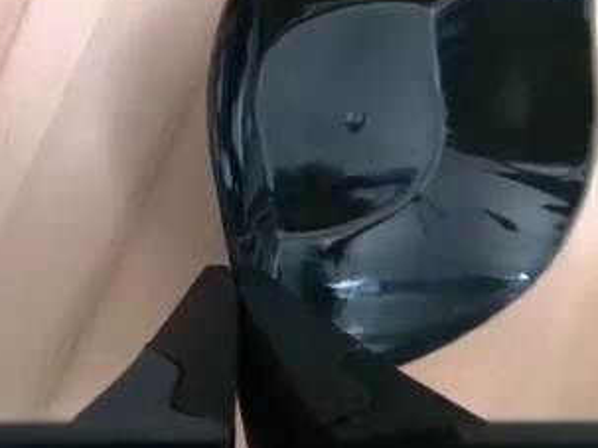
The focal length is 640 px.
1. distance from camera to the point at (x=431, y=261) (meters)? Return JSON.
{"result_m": 0.116}
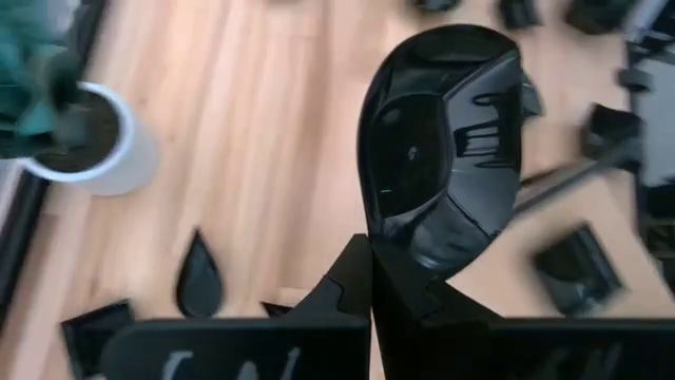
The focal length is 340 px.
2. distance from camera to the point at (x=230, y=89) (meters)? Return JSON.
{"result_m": 0.406}
